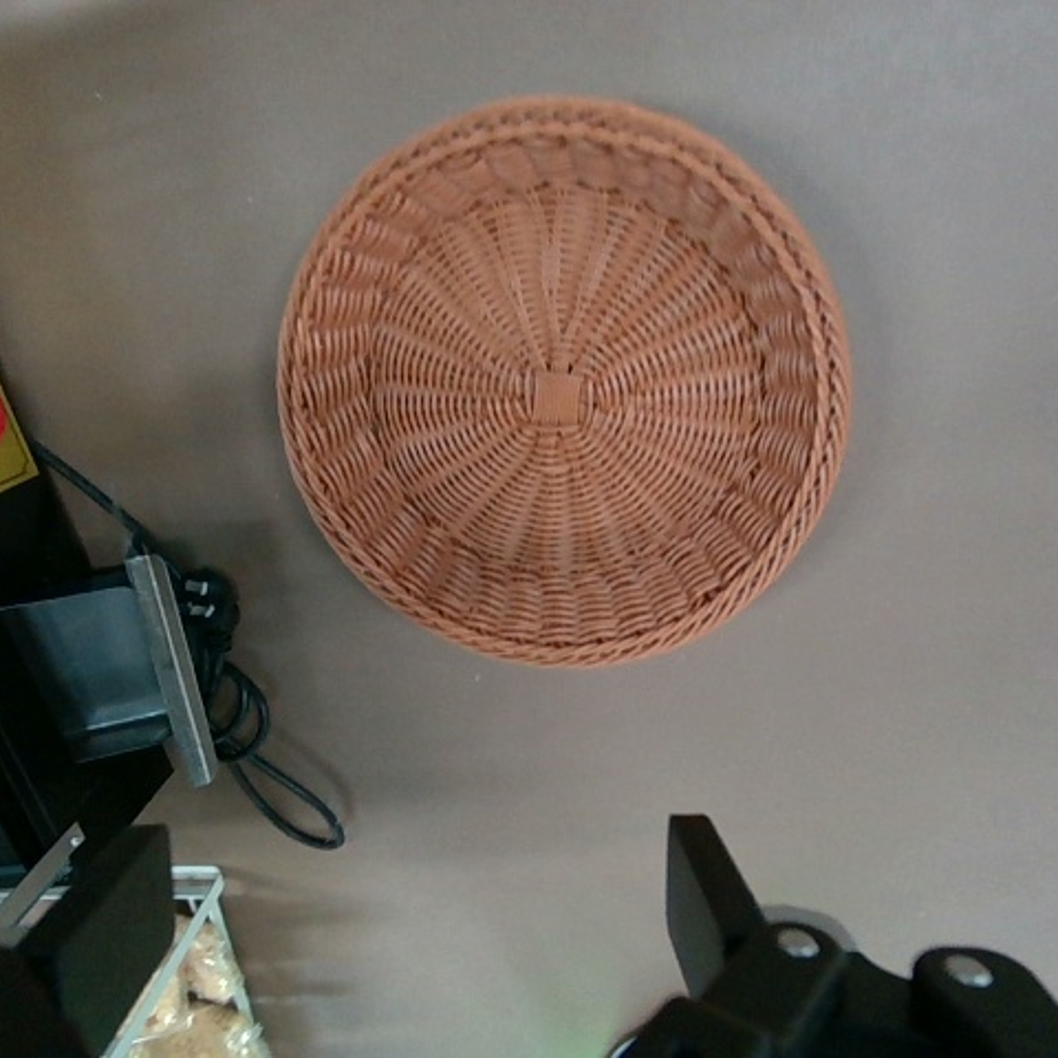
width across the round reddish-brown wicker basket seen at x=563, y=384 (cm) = 28.5
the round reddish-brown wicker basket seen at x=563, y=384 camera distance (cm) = 46.8
